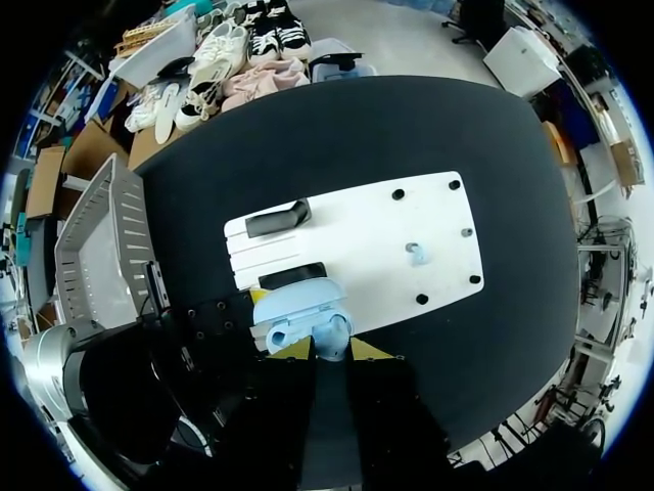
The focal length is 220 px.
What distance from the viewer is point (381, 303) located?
230 millimetres

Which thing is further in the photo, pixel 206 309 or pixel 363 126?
pixel 363 126

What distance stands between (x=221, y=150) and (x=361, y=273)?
0.24 meters

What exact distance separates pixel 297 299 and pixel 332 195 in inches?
6.23

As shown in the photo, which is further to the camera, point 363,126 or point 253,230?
point 363,126

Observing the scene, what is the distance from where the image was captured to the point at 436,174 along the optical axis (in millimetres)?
229

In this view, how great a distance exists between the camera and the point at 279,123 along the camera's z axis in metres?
0.23

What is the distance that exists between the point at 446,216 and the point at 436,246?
39mm

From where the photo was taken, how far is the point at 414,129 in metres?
0.24

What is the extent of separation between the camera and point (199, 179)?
23.4 centimetres

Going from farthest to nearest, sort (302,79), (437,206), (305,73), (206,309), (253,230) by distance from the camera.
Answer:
1. (305,73)
2. (302,79)
3. (437,206)
4. (253,230)
5. (206,309)

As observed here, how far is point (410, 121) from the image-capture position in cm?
23.6

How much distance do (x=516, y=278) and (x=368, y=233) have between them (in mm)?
255

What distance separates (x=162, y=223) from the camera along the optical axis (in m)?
0.23

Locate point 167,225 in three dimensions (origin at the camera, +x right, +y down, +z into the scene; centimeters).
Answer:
(-22.8, -4.3, 23.4)

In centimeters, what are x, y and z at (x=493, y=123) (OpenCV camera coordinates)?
(27.7, -22.9, 23.7)

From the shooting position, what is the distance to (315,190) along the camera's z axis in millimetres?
236
